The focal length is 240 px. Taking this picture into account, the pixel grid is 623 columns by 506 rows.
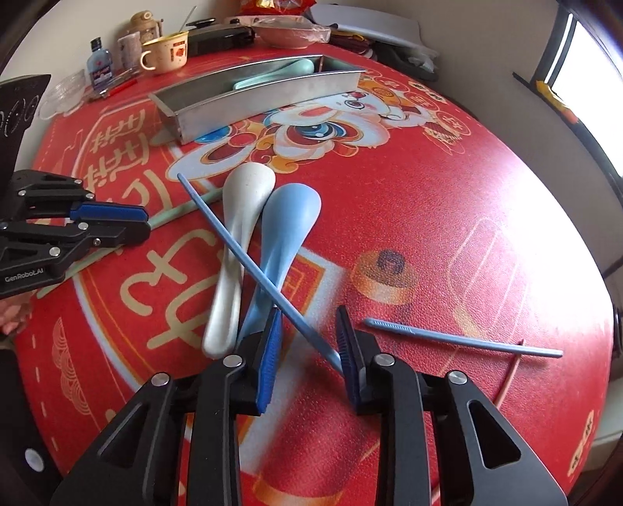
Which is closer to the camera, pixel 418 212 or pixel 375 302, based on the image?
pixel 375 302

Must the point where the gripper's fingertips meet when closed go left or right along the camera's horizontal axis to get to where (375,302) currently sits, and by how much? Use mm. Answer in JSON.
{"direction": "right", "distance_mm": 40}

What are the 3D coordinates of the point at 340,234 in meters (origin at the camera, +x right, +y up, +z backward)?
(0.022, 0.016, -0.161)

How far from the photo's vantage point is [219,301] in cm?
12.0

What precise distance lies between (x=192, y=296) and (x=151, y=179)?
120 millimetres

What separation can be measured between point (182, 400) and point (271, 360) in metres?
0.039

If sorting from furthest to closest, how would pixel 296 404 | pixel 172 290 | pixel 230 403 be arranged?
1. pixel 172 290
2. pixel 296 404
3. pixel 230 403

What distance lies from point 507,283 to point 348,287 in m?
0.158

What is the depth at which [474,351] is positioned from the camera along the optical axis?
129mm

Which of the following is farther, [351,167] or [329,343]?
[351,167]

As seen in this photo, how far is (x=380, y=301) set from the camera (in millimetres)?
141

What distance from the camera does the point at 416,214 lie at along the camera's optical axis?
181 millimetres

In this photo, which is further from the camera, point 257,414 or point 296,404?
point 296,404

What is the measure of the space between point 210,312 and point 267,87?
22.2 cm

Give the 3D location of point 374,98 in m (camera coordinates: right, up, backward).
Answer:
(0.102, 0.242, -0.295)

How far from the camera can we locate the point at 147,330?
0.113 m

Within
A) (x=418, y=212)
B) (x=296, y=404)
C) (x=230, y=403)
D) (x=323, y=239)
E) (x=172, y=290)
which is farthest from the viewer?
(x=418, y=212)

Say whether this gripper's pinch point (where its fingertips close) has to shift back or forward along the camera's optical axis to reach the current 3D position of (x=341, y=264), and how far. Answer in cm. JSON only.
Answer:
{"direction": "forward", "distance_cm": 2.1}

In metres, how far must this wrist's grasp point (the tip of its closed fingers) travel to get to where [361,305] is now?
0.033

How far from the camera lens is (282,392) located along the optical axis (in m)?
0.110

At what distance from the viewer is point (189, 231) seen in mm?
148

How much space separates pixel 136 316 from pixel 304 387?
10.6cm

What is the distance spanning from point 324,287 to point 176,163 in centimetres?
16.6

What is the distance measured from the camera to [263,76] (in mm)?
258

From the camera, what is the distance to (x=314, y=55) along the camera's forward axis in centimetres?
28.0

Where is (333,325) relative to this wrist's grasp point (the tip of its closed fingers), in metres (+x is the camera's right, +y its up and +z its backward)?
(0.013, 0.000, -0.001)

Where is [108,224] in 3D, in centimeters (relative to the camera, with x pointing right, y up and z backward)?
(-12.2, 2.1, -10.9)
